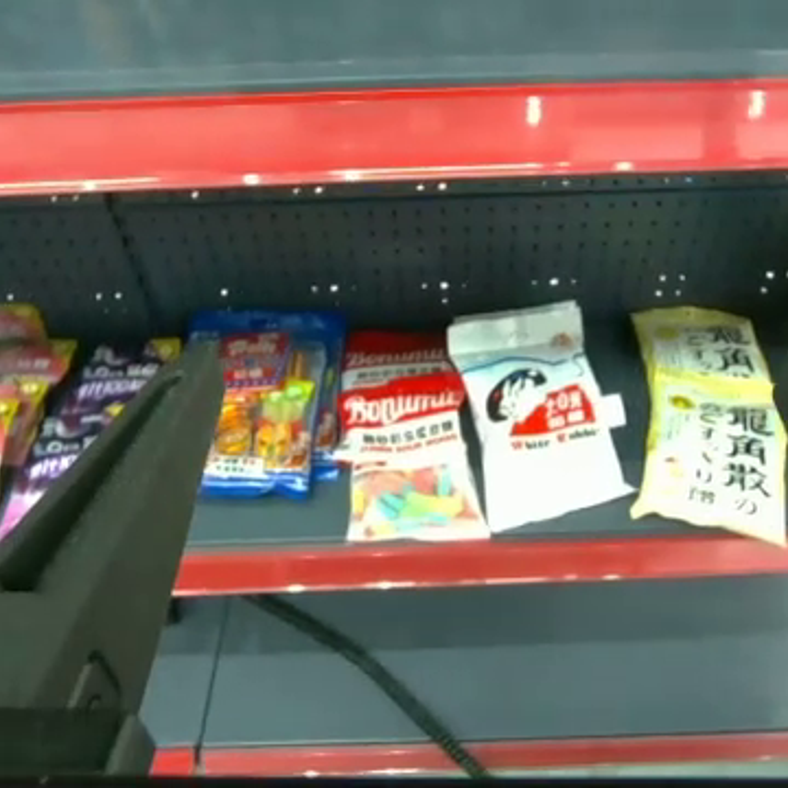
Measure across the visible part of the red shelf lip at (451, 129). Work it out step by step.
Real size ~ 4.0 cm
Endpoints: (450, 89), (453, 179)
Size in the image = sqrt((453 - 450)**2 + (179 - 89)**2) = 90 px
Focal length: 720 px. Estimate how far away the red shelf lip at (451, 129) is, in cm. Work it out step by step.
Distance from the camera = focal length * real size / size in the image = 720 * 4.0 / 90 = 32.0 cm
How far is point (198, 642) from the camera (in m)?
0.977
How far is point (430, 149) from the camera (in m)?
0.331
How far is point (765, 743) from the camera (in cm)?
91.1
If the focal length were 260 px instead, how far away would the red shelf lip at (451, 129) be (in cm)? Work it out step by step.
Distance from the camera = focal length * real size / size in the image = 260 * 4.0 / 90 = 11.6 cm
